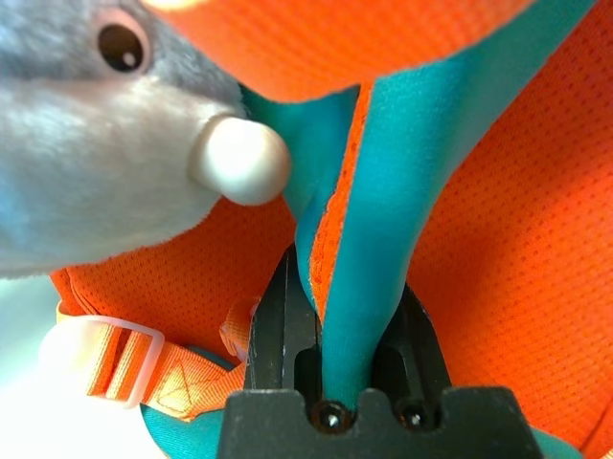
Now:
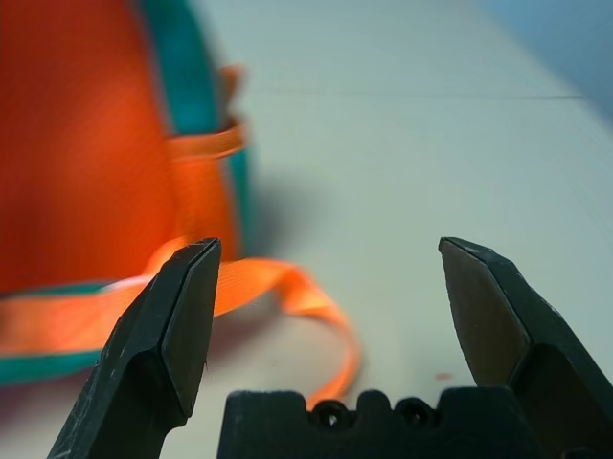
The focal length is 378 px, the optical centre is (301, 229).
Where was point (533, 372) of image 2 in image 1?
on the gripper
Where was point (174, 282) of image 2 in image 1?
on the gripper
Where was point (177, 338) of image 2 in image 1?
on the gripper
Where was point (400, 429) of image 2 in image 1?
on the gripper
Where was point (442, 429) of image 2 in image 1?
on the gripper
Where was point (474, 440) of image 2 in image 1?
on the gripper
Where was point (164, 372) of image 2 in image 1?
on the gripper
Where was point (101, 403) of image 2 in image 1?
on the gripper
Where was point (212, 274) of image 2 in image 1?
on the gripper
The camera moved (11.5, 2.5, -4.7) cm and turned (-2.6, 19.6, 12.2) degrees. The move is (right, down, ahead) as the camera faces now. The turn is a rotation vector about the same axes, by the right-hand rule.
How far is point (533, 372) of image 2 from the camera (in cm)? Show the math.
In image 1: it moves with the camera, so can't triangulate
Estimated depth ≈ 8.0 cm
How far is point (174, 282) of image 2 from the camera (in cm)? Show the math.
In image 1: it moves with the camera, so can't triangulate
Estimated depth ≈ 9.4 cm
